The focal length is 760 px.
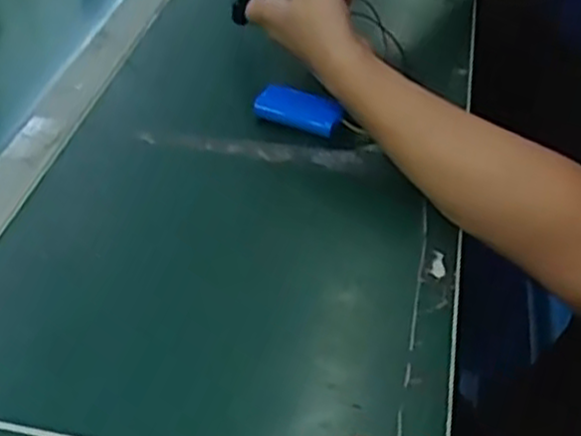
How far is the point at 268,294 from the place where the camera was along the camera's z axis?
0.464 meters

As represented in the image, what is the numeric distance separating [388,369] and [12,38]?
1875 mm

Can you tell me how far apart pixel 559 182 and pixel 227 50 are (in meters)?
0.329

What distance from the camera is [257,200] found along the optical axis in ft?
1.723

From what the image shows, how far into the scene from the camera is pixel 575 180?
479mm

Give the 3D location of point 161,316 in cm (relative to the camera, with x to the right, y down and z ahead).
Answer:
(-7.5, 5.7, 44.7)

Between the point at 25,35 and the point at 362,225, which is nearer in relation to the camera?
the point at 362,225

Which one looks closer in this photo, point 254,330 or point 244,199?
point 254,330

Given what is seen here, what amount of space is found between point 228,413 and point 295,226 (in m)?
0.148

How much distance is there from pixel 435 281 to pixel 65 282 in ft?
0.755

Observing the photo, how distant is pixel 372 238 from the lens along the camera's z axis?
1.659 feet

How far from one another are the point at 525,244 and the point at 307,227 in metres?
0.142

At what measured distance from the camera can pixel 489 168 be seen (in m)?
0.490

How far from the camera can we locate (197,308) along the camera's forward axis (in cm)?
45.1

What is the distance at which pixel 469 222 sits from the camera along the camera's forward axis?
20.01 inches

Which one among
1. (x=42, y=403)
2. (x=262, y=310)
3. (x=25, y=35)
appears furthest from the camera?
(x=25, y=35)

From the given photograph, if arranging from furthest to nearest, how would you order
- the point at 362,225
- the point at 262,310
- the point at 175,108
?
the point at 175,108, the point at 362,225, the point at 262,310

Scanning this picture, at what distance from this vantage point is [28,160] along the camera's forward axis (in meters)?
0.558

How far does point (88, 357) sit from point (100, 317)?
0.028 metres

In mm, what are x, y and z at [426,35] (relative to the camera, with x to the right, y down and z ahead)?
(130, -175, 730)

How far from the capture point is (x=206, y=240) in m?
0.486

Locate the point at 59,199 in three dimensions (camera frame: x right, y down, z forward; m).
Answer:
(-0.158, -0.013, 0.524)

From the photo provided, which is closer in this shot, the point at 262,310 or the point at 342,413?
the point at 342,413
